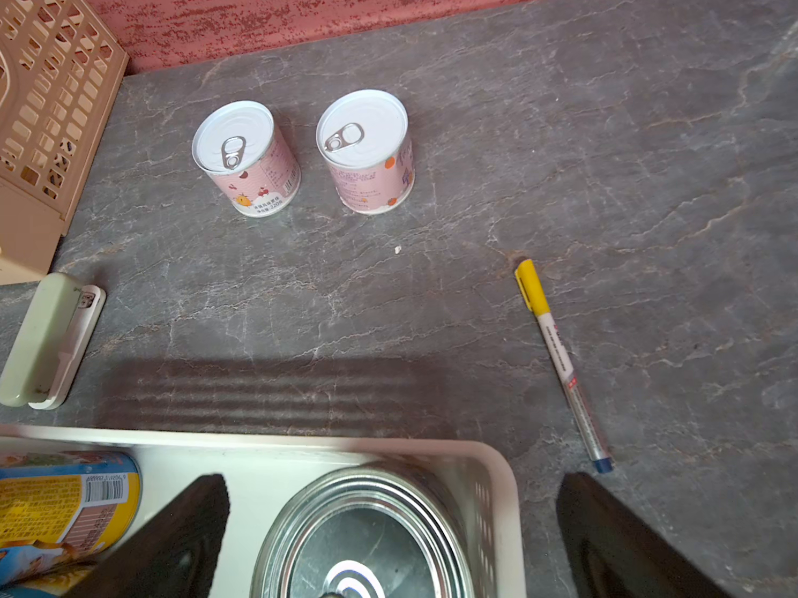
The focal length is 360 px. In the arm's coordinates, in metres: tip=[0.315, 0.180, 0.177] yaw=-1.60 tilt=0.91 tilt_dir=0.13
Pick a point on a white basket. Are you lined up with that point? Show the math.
White basket: at (269, 441)
Going straight down, the gripper lands at: (414, 488)
Offset right in the image ≈ -0.080 m
Offset up in the image ≈ 0.018 m
Image right, in the arm's axes = (cos(yaw), sin(yaw)) = (cos(-1.60), sin(-1.60)) = (-0.029, -1.000)
Image up, in the arm's axes = (-sin(yaw), cos(yaw)) = (1.000, -0.029)
Move = offset right · image right + offset up · image up = -0.080 · (-0.029, -1.000) + 0.018 · (1.000, -0.029) = (0.020, 0.079) m
New position = tip + move = (0.315, 0.180) + (0.020, 0.079) = (0.335, 0.259) m
Distance to move = √(0.020² + 0.079²) = 0.081 m
Lined up (within 0.02 m)? 0.081 ≥ 0.02, so no
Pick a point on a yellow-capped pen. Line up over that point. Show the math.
Yellow-capped pen: at (562, 365)
Going straight down, the gripper lands at: (414, 488)
Offset right in the image ≈ 0.090 m
Offset up in the image ≈ 0.069 m
Image right, in the arm's axes = (cos(yaw), sin(yaw)) = (cos(-1.60), sin(-1.60)) = (-0.029, -1.000)
Image up, in the arm's axes = (-sin(yaw), cos(yaw)) = (1.000, -0.029)
Move = offset right · image right + offset up · image up = 0.090 · (-0.029, -1.000) + 0.069 · (1.000, -0.029) = (0.066, -0.092) m
New position = tip + move = (0.315, 0.180) + (0.066, -0.092) = (0.381, 0.088) m
Distance to move = √(0.066² + (-0.092)²) = 0.113 m
Lined up before the move (within 0.02 m)? 0.113 ≥ 0.02, so no
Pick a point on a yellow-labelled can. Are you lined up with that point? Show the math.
Yellow-labelled can: at (7, 516)
Going straight down, the gripper lands at: (414, 488)
Offset right in the image ≈ -0.218 m
Offset up in the image ≈ -0.017 m
Image right, in the arm's axes = (cos(yaw), sin(yaw)) = (cos(-1.60), sin(-1.60)) = (-0.029, -1.000)
Image up, in the arm's axes = (-sin(yaw), cos(yaw)) = (1.000, -0.029)
Move = offset right · image right + offset up · image up = -0.218 · (-0.029, -1.000) + (-0.017) · (1.000, -0.029) = (-0.011, 0.218) m
New position = tip + move = (0.315, 0.180) + (-0.011, 0.218) = (0.304, 0.398) m
Distance to move = √((-0.011)² + 0.218²) = 0.218 m
Lined up (within 0.02 m)? 0.218 ≥ 0.02, so no
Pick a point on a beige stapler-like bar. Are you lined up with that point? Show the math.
Beige stapler-like bar: at (44, 343)
Going straight down, the gripper lands at: (414, 488)
Offset right in the image ≈ -0.309 m
Offset up in the image ≈ 0.089 m
Image right, in the arm's axes = (cos(yaw), sin(yaw)) = (cos(-1.60), sin(-1.60)) = (-0.029, -1.000)
Image up, in the arm's axes = (-sin(yaw), cos(yaw)) = (1.000, -0.029)
Move = offset right · image right + offset up · image up = -0.309 · (-0.029, -1.000) + 0.089 · (1.000, -0.029) = (0.098, 0.306) m
New position = tip + move = (0.315, 0.180) + (0.098, 0.306) = (0.413, 0.486) m
Distance to move = √(0.098² + 0.306²) = 0.321 m
Lined up (within 0.02 m)? 0.321 ≥ 0.02, so no
